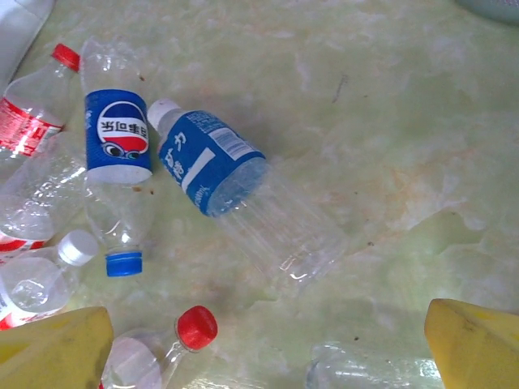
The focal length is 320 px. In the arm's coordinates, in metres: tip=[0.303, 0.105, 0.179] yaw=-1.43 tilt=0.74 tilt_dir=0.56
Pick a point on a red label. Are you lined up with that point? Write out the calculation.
Red label: at (24, 133)
Where the gripper would land if lowered vertically: (343, 286)
Error right in the image ≈ -0.325 m
Error up in the image ≈ 0.166 m
Image right, in the arm's axes = (cos(yaw), sin(yaw)) = (cos(-1.43), sin(-1.43)) = (0.140, -0.990)
Image up, in the arm's axes = (-sin(yaw), cos(yaw)) = (0.990, 0.140)
Move = error right · image right + error up · image up = -0.325 · (0.140, -0.990) + 0.166 · (0.990, 0.140) = (0.119, 0.345) m
Goal = tip + move = (0.303, 0.105) + (0.119, 0.345) = (0.422, 0.450) m
Length of the move = √(0.119² + 0.345²) = 0.365 m
Lined up (within 0.02 m)? 0.365 ≥ 0.02, so no
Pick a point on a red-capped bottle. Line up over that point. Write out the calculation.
Red-capped bottle: at (35, 104)
Where the gripper would land if lowered vertically: (343, 286)
Error right in the image ≈ -0.319 m
Error up in the image ≈ 0.201 m
Image right, in the arm's axes = (cos(yaw), sin(yaw)) = (cos(-1.43), sin(-1.43)) = (0.140, -0.990)
Image up, in the arm's axes = (-sin(yaw), cos(yaw)) = (0.990, 0.140)
Move = error right · image right + error up · image up = -0.319 · (0.140, -0.990) + 0.201 · (0.990, 0.140) = (0.154, 0.344) m
Goal = tip + move = (0.303, 0.105) + (0.154, 0.344) = (0.457, 0.449) m
Length of the move = √(0.154² + 0.344²) = 0.377 m
Lined up already (within 0.02 m)? 0.377 ≥ 0.02, so no
